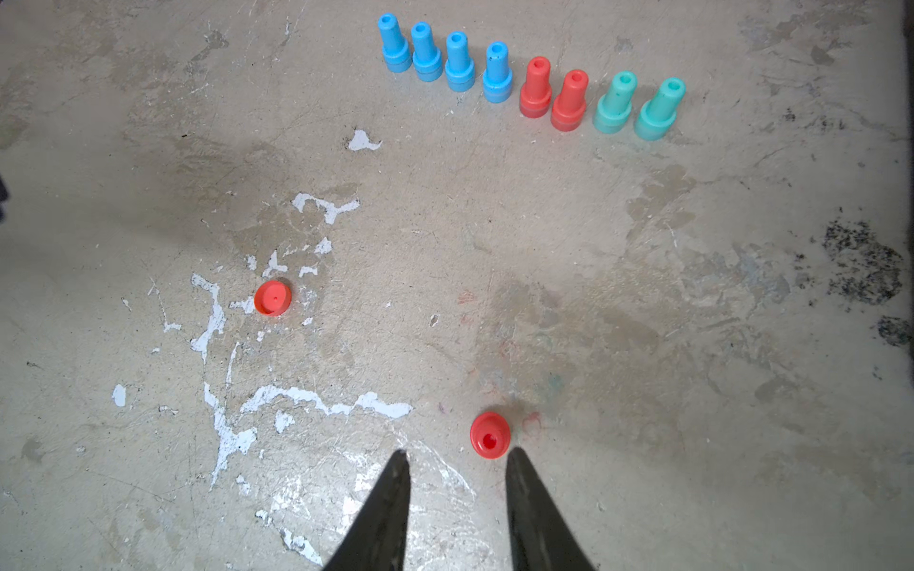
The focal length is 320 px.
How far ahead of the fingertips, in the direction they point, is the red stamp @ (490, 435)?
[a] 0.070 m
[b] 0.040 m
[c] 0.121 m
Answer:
a
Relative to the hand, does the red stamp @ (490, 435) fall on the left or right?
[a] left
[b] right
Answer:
b
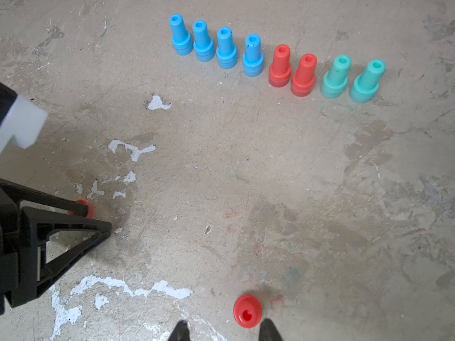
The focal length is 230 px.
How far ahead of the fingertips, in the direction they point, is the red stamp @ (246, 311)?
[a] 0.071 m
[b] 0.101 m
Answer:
a
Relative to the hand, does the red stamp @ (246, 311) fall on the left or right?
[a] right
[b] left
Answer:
a
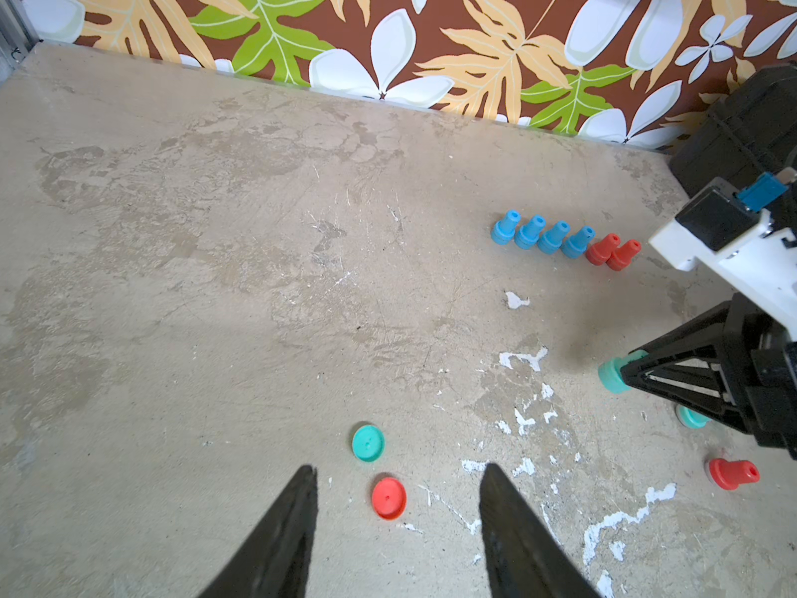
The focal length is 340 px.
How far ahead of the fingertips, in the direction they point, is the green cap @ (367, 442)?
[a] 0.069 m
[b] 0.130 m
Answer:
b
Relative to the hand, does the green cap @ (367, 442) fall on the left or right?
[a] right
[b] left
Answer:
b
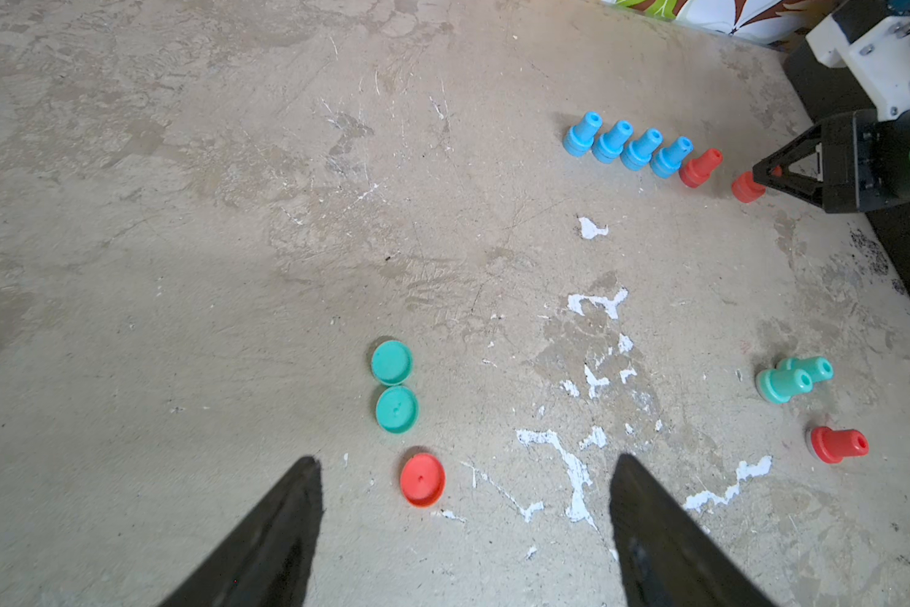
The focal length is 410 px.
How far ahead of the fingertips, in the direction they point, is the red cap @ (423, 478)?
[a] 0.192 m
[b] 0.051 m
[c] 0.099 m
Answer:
c
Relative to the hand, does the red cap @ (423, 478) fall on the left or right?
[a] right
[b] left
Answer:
b
